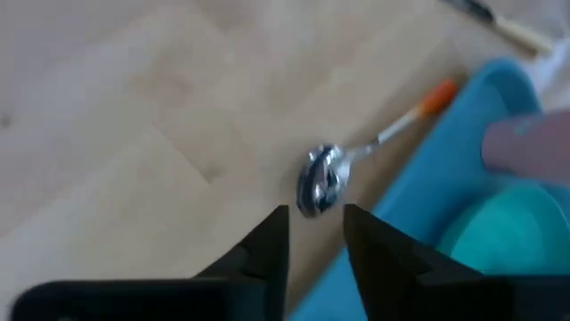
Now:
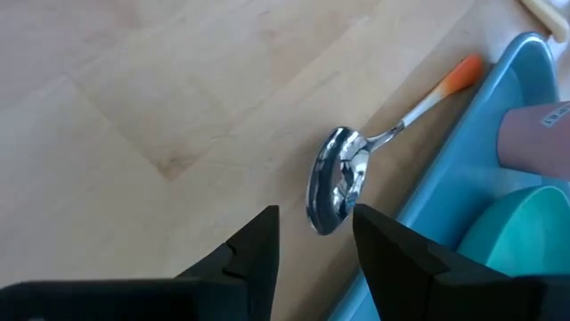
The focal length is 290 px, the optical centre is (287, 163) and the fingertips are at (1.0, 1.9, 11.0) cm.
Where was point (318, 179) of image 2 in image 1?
[304, 181]
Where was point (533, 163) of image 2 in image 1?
[512, 168]
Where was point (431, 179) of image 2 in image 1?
[402, 180]
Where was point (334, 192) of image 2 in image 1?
[316, 189]
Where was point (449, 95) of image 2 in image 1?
[426, 115]
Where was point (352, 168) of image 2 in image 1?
[334, 173]
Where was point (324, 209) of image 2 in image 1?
[308, 201]
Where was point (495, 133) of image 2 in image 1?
[478, 143]
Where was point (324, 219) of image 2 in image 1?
[308, 208]
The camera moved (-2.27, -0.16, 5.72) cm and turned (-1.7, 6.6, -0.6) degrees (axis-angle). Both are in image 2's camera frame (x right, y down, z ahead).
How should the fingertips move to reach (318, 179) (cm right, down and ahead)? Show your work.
In image 1: (304, 181)
Lens distortion: small
Corrected for the turn = (304, 181) rotated by (1.7, -6.6, 0.6) degrees = (270, 172)
Shift in x = 270 − 318 = -48 px
Pixels from centre = 270 − 287 = -17 px
Depth = (focal length × move right − pixels from centre × move ahead) ÷ shift = (290 × (-2.27) − (-17) × 5.72) ÷ (-48) = (-658.3 − (-97.24)) ÷ (-48) = -561.06 ÷ (-48) = 11.7 cm
Right of the camera = (x − centre x) × depth ÷ focal length = (318 − 287) × 11.7 ÷ 290 = 1.3 cm
Down from the camera = (y − centre y) × depth ÷ focal length = (179 − 163) × 11.7 ÷ 290 = 0.6 cm
Offset = (right, down, depth) − fingertips = (1.3, 0.6, 11.7) − (1.0, 1.9, 11.0) = (0.3, -1.3, 0.7) cm
Between the fingers? maybe
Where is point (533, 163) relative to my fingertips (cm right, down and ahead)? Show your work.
In image 1: (512, 168)
Lens distortion: small
Corrected for the turn = (512, 168) rotated by (1.7, -6.6, 0.6) degrees = (463, 161)
Shift in x = 463 − 533 = -70 px
Pixels from centre = 463 − 287 = 176 px
Depth = (focal length × move right − pixels from centre × move ahead) ÷ shift = (290 × (-2.27) − 176 × 5.72) ÷ (-70) = (-658.3 − 1006.72) ÷ (-70) = -1665.02 ÷ (-70) = 23.8 cm
Right of the camera ≈ 20.6 cm
Down from the camera ≈ 0.0 cm
Offset = (right, down, depth) − fingertips = (20.6, 0.0, 23.8) − (1.0, 1.9, 11.0) = (19.6, -1.9, 12.8) cm
Between the fingers? no
